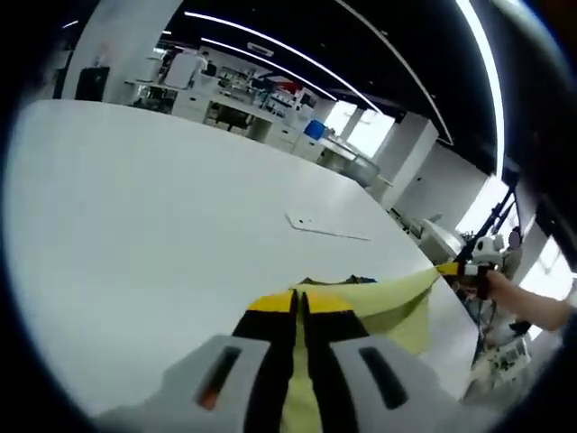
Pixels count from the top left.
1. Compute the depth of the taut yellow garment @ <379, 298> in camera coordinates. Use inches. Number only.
6.8
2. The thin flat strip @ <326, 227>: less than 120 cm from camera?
yes
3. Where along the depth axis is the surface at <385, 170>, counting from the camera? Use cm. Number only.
430.6
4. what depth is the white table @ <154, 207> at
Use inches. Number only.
9.8
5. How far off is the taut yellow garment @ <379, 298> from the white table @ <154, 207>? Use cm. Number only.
34.4
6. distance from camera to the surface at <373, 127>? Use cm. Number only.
550.1
